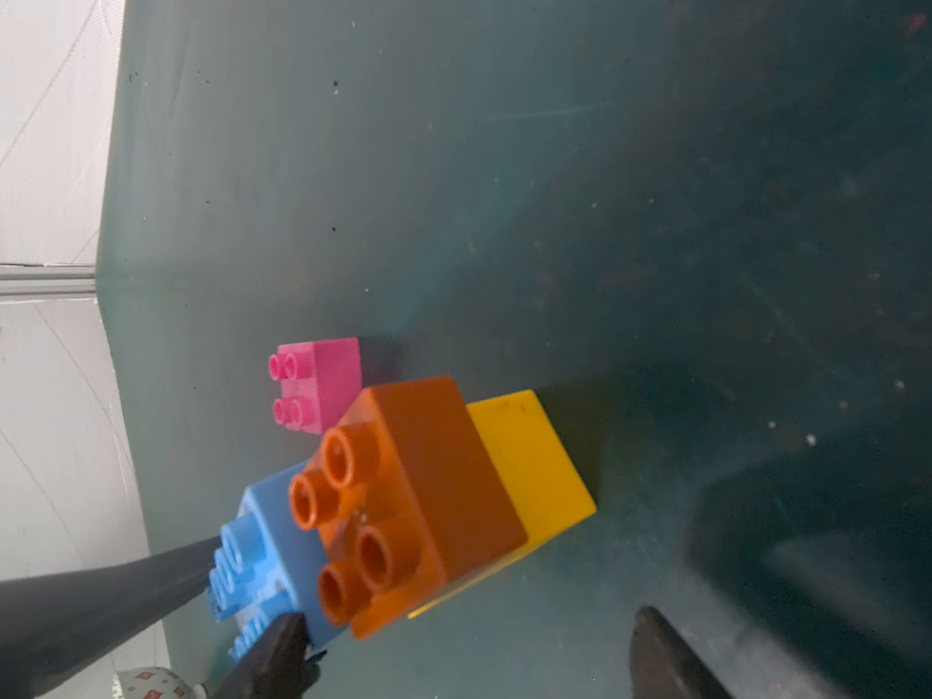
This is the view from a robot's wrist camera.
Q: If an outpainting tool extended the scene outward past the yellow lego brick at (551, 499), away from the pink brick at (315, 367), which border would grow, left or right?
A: right
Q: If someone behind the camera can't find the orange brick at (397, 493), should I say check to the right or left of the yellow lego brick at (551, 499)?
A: left
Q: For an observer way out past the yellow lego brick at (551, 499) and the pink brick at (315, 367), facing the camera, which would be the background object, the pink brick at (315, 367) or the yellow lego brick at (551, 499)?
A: the yellow lego brick
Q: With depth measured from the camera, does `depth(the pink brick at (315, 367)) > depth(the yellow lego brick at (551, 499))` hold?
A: yes
